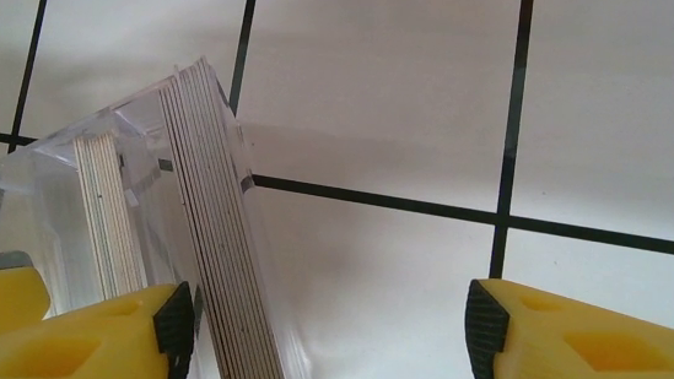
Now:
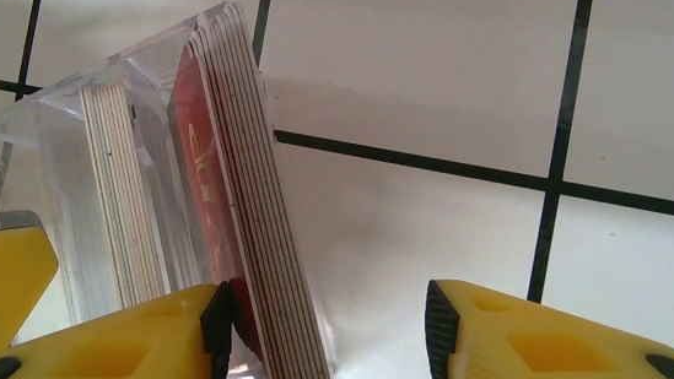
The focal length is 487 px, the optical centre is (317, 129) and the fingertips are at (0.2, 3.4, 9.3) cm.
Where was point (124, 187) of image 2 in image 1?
[113, 225]
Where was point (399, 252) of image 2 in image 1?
[366, 285]
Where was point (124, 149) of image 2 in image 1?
[113, 191]
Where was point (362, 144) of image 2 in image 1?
[332, 185]
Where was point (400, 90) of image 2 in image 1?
[365, 134]
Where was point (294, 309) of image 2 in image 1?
[253, 326]
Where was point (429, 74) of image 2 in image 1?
[389, 118]
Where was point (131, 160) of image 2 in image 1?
[119, 201]
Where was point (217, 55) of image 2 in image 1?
[187, 103]
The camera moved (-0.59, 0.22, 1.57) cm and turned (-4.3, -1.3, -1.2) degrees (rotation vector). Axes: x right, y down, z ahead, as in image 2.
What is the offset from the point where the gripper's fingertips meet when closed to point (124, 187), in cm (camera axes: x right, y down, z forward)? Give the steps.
In image 1: (113, 225)
Lens distortion: small
Without the rotation = (113, 225) rotated by (4.3, 1.3, 1.2) degrees = (127, 183)
Disparity in y = 183 − 187 = -4 px, too small to triangulate
Depth by eye ≈ 10.6 cm
Right of the camera = (x − centre x) × depth ÷ focal length = (124 − 317) × 10.6 ÷ 487 = -4.2 cm
Down from the camera = (y − centre y) × depth ÷ focal length = (187 − 129) × 10.6 ÷ 487 = 1.3 cm
Offset = (right, down, depth) − fingertips = (-4.2, 1.3, 10.6) − (0.2, 3.4, 9.3) = (-4.4, -2.1, 1.3) cm
Is that point where the fingertips would close? no
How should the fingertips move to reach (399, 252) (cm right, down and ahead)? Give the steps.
In image 1: (366, 285)
Lens distortion: small
Without the rotation = (366, 285) rotated by (4.3, 1.3, 1.2) degrees = (373, 247)
Disparity in x = 373 − 399 = -26 px
Pixels from centre = 373 − 317 = 56 px
Depth = (focal length × move right − pixels from centre × move ahead) ÷ disparity = (487 × (-0.59) − 56 × 1.57) ÷ (-26) = (-287.33 − 87.92) ÷ (-26) = -375.25 ÷ (-26) = 14.4 cm
Right of the camera = (x − centre x) × depth ÷ focal length = (399 − 317) × 14.4 ÷ 487 = 2.4 cm
Down from the camera = (y − centre y) × depth ÷ focal length = (252 − 129) × 14.4 ÷ 487 = 3.6 cm
Offset = (right, down, depth) − fingertips = (2.4, 3.6, 14.4) − (0.2, 3.4, 9.3) = (2.2, 0.2, 5.1) cm
Is that point where the fingertips would close? no
